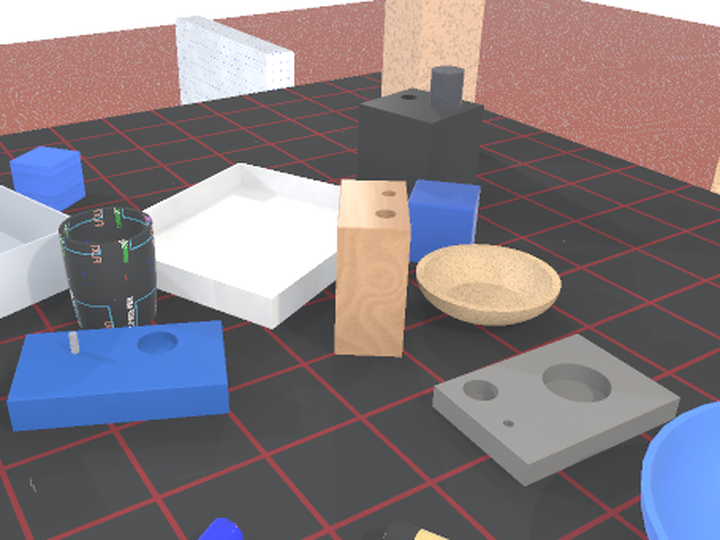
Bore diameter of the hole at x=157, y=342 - 21 millimetres
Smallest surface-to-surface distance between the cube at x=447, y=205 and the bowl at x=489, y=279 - 5 millimetres
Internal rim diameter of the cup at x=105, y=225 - 46 millimetres
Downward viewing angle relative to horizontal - 28°
